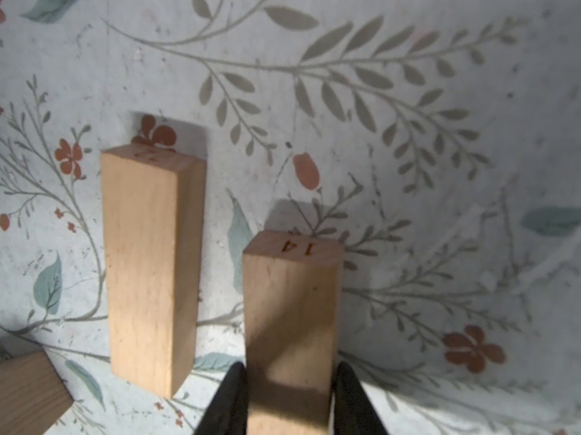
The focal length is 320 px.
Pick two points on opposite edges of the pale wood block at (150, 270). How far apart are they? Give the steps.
Real size ≈ 2.7 cm
Endpoints: (106, 269), (199, 272)
Apparent size = √((199 - 106)² + (272 - 269)²) = 93 px
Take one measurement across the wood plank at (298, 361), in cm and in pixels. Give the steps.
Real size ≈ 2.4 cm
Endpoints: (246, 357), (334, 364)
Apparent size = √((334 - 246)² + (364 - 357)²) = 88 px
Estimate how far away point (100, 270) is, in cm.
12.1
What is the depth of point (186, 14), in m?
0.084
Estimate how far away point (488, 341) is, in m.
0.084
